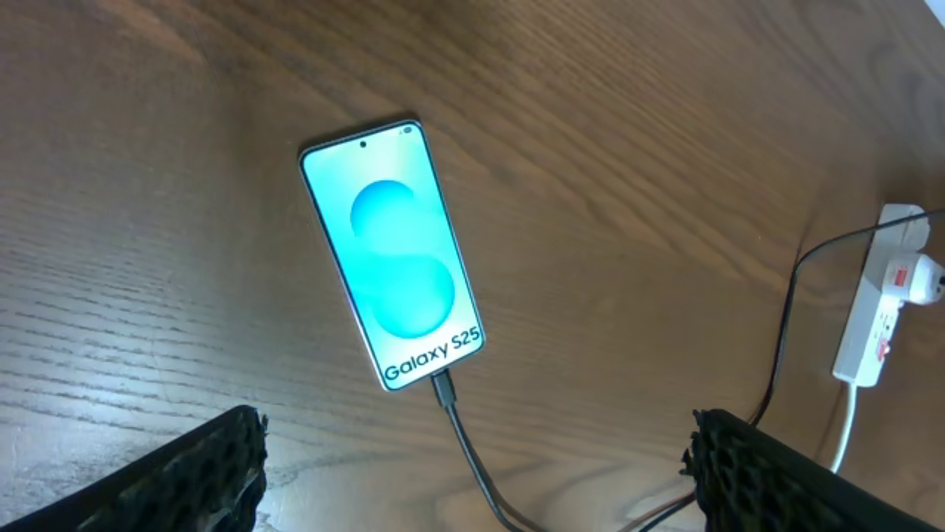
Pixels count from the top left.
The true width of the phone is 6.7 centimeters.
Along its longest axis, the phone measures 14.5 centimeters.
